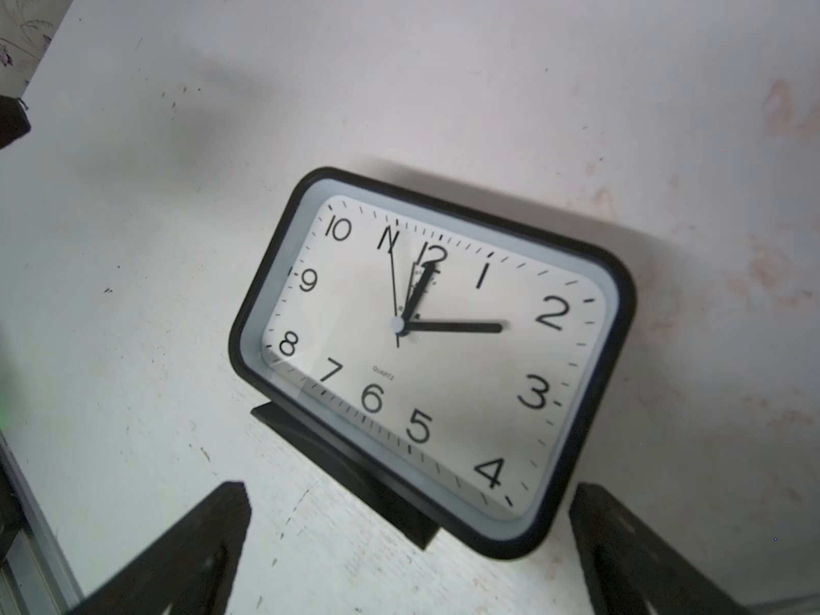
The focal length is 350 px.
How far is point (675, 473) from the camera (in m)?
0.123
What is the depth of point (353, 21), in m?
0.228
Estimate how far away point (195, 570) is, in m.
0.080
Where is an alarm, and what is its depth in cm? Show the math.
Position in the image: (432, 325)
Edges: (250, 286), (591, 420)
Size in pixels = √((591 - 250)² + (420 - 286)²) = 366 px
Physical size ≈ 14.7 cm
Distance = focal length × physical size / size in pixels = 350 × 14.7 / 366 = 14.1 cm
